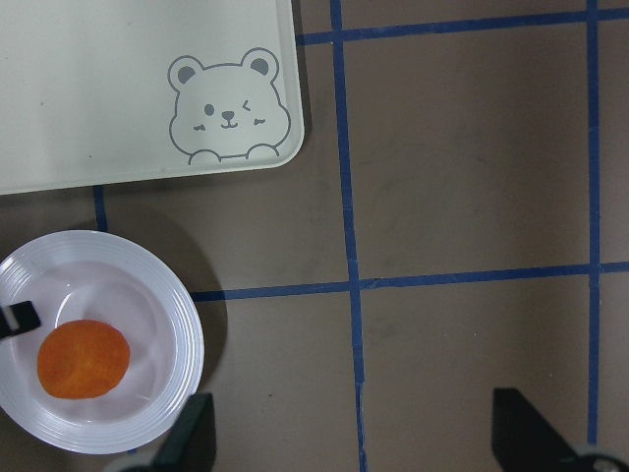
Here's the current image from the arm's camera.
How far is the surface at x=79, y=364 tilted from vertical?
66 deg
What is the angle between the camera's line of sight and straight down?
9 deg
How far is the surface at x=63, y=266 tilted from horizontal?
24 deg
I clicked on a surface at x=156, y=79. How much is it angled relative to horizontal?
1 deg
